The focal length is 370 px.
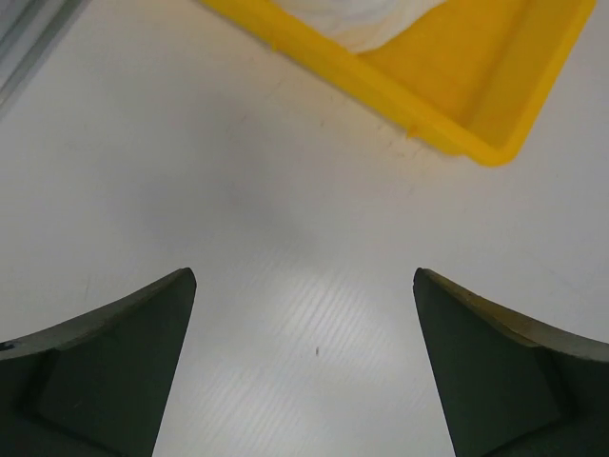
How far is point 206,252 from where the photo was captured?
28.6cm

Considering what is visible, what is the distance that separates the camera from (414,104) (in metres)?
0.25

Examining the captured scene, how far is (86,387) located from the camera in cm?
7.8

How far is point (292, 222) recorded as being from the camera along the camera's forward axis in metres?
0.29

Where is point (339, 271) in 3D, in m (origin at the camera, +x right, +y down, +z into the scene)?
(0.026, 0.030, 0.301)

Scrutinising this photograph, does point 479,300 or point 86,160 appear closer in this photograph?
point 479,300

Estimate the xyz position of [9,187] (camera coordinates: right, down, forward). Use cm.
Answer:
(-21.5, -3.4, 26.7)

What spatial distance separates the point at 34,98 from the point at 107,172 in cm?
7.3

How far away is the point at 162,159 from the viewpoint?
11.06 inches

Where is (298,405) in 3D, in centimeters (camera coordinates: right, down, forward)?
(-0.7, 13.7, 29.9)

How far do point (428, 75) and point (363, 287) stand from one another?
182 millimetres

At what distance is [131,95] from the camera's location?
277 millimetres

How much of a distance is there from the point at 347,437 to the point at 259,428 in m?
0.07

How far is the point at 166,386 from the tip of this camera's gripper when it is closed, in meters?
0.06

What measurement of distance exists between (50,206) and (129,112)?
9.0 cm

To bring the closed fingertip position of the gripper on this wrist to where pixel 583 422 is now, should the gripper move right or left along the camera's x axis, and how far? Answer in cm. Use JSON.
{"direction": "right", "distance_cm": 4.6}

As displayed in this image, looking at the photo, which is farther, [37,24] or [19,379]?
[37,24]

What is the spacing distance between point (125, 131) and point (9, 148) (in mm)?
81

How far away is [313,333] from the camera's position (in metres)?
0.30

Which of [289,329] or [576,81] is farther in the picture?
[576,81]

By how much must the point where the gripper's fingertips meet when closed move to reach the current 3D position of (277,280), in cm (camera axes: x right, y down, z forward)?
(-2.1, 1.9, 14.5)

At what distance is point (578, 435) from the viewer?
6.2cm

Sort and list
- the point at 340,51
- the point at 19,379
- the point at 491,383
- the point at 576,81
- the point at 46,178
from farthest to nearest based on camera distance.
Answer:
the point at 576,81
the point at 46,178
the point at 340,51
the point at 491,383
the point at 19,379

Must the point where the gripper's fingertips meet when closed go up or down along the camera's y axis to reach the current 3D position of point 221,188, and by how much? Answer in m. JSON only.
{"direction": "up", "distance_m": 0.052}

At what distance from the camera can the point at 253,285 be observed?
291 millimetres

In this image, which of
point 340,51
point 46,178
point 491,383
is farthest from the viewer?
point 46,178

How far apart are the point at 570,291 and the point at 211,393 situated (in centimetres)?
32.3
